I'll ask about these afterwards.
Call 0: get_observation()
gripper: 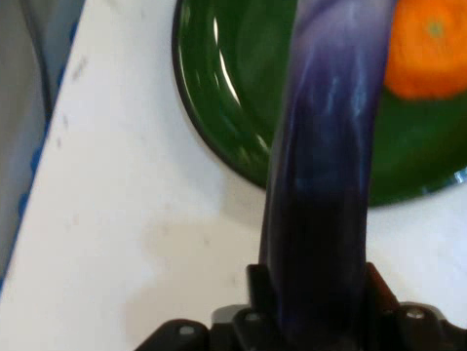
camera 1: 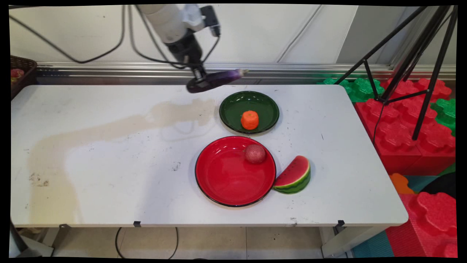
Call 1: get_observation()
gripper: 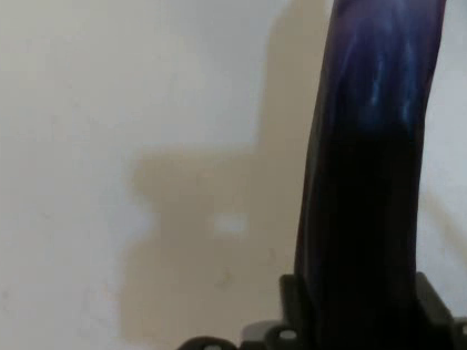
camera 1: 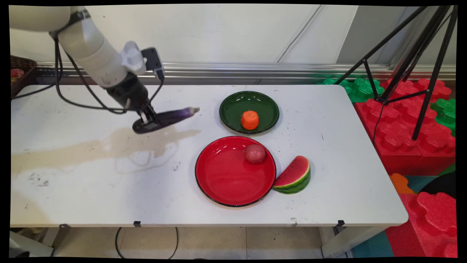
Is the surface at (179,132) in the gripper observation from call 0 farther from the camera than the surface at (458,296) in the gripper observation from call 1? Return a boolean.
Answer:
true
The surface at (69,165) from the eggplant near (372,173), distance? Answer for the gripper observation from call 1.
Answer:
0.219 metres
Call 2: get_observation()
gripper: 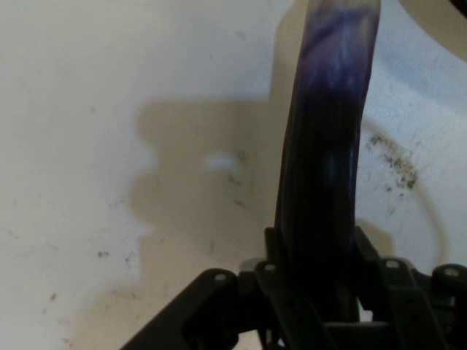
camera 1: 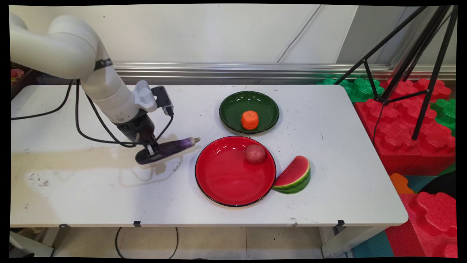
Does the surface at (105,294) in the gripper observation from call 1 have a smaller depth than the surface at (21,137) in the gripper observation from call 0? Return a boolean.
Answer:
true
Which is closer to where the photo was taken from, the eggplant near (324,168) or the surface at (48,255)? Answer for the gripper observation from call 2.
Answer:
the eggplant near (324,168)
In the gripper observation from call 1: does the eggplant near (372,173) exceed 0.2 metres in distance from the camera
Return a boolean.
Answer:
false
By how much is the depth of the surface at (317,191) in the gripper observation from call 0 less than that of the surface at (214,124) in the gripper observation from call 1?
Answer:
0.170 metres
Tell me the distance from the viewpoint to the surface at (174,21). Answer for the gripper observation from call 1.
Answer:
0.335 metres
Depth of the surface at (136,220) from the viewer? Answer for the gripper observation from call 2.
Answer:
0.256 metres
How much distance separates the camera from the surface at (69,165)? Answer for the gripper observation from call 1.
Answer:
0.347 metres
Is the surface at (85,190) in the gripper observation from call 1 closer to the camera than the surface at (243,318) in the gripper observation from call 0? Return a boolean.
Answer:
false
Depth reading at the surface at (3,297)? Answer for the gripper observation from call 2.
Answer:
0.272 metres
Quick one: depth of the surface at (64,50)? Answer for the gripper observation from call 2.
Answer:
0.246 metres
